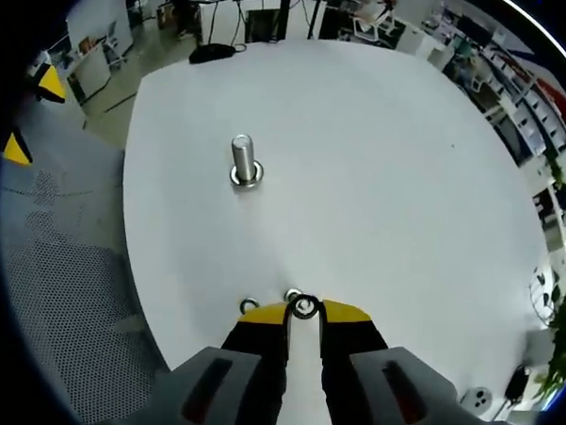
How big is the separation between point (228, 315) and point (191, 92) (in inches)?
14.17

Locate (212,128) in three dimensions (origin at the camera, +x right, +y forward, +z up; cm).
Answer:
(-10.2, 25.6, 12.0)

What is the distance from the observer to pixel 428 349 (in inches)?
6.24

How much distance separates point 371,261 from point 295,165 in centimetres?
14.5

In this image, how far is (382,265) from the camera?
0.20m

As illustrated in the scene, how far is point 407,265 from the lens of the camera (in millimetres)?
201

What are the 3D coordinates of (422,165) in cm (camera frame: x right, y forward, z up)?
(23.0, 26.6, 8.0)

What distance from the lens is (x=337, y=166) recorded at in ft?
0.80

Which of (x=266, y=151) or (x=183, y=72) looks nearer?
(x=266, y=151)

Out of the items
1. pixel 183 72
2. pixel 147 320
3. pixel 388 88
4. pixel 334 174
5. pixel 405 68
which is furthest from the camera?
pixel 405 68

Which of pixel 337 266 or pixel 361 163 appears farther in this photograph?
pixel 361 163

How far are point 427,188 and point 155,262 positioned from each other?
37.9 centimetres

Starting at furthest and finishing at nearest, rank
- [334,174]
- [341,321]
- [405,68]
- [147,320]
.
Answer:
[405,68], [334,174], [147,320], [341,321]

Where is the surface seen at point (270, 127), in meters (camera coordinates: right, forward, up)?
(-0.018, 0.262, 0.119)

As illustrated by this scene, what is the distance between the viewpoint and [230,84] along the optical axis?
30.3 cm

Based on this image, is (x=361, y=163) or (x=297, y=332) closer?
(x=297, y=332)

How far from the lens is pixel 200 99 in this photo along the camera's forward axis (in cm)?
28.3

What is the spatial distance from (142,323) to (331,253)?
231 mm

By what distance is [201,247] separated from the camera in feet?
0.63

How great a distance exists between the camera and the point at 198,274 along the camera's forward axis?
0.18m

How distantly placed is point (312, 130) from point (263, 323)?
0.25m

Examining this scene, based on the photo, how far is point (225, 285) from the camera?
0.596ft

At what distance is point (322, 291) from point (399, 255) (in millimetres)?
105
